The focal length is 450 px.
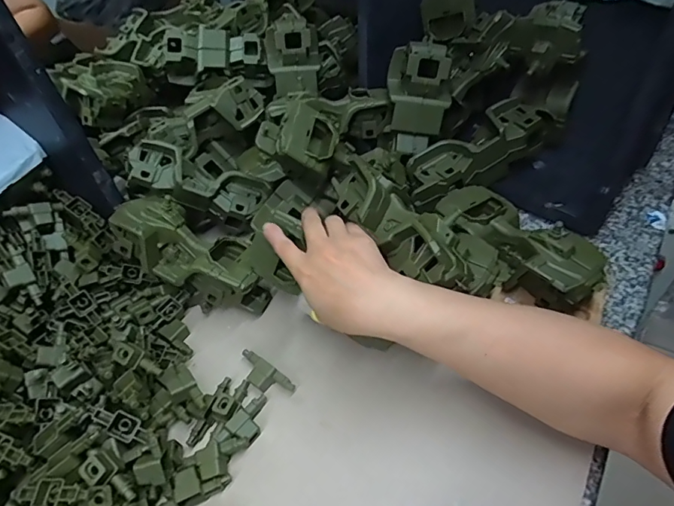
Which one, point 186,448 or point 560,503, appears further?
point 186,448

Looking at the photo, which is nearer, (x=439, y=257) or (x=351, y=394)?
(x=439, y=257)

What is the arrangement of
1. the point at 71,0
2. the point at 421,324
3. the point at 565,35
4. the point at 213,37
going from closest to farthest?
the point at 421,324 < the point at 565,35 < the point at 213,37 < the point at 71,0

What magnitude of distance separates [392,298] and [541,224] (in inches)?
12.20

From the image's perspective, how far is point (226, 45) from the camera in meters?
0.673

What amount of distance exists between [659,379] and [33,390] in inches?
19.88

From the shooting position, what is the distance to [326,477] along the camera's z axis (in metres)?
0.378

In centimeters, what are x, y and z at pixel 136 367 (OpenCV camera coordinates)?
(-18.9, 10.7, 41.9)

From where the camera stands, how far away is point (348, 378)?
436mm

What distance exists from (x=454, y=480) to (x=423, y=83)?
1.371 ft

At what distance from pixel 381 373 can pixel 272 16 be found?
2.044 ft

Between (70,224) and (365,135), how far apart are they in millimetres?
383

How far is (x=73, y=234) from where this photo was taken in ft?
1.669

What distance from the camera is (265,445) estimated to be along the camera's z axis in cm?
39.6

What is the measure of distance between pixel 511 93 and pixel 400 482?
48.8cm

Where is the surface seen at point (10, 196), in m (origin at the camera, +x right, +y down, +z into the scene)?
(-0.365, -0.063, 0.490)

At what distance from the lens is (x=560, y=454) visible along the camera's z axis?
1.262 feet

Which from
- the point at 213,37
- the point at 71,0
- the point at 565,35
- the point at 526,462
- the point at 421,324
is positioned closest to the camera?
the point at 421,324

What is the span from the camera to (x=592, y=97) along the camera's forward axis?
58.8cm

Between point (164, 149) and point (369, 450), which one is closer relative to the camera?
point (369, 450)

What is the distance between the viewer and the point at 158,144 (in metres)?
0.514

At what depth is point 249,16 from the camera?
0.732 meters

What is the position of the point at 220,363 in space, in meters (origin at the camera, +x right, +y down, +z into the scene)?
(-0.120, 0.113, 0.458)
